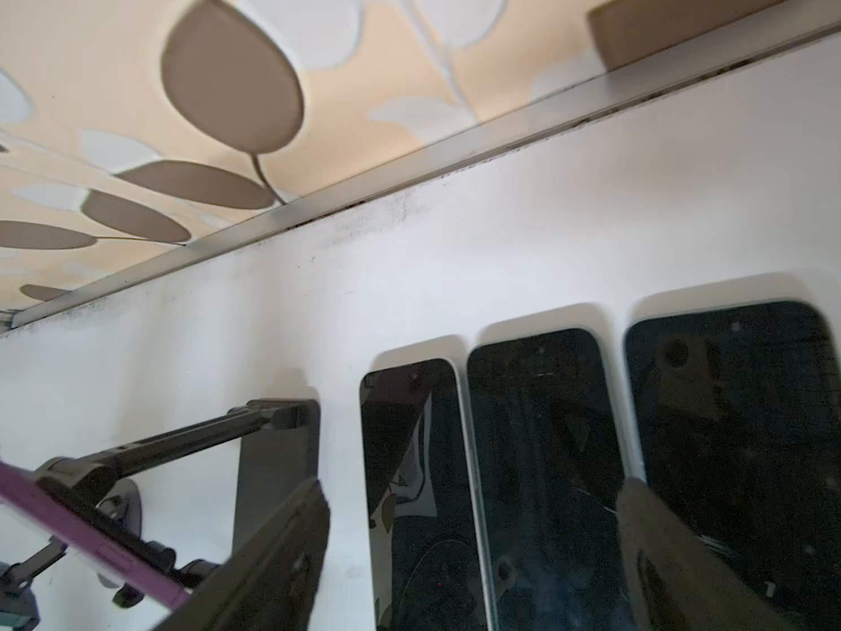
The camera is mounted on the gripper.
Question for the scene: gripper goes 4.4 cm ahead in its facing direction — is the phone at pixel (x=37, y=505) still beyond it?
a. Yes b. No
b. No
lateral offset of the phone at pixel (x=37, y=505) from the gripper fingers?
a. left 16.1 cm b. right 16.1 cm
a. left 16.1 cm
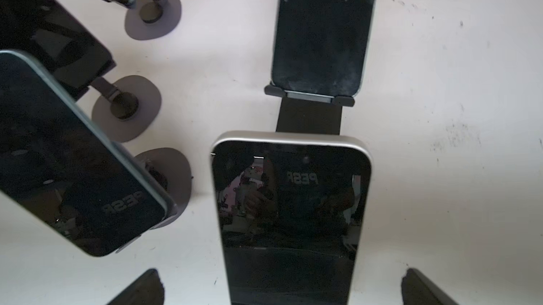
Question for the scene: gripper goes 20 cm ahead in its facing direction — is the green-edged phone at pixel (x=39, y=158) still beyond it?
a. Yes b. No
b. No
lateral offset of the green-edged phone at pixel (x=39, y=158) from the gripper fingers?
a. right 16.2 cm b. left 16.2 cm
b. left 16.2 cm
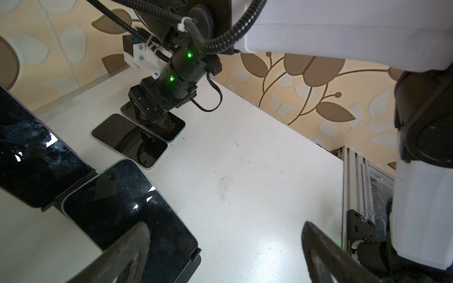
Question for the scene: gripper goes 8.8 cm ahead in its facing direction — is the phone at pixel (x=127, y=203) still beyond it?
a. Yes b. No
b. No
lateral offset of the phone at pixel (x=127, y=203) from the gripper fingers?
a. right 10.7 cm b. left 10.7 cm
b. left 10.7 cm
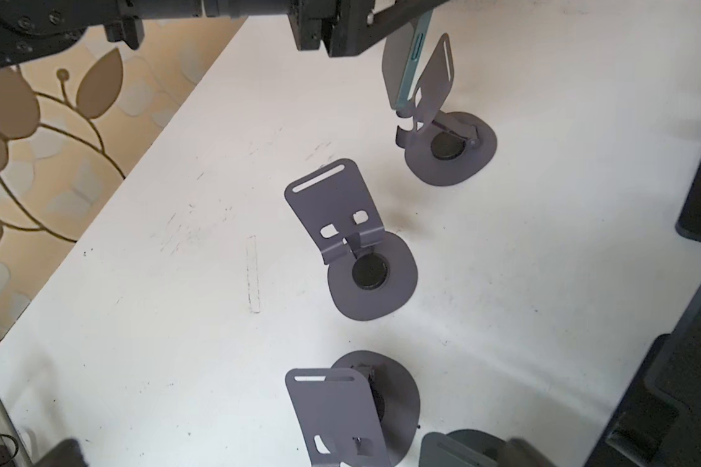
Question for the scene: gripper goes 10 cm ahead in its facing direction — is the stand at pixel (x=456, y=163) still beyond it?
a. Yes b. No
a. Yes
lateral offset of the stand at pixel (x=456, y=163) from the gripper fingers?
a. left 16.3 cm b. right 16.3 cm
b. right 16.3 cm
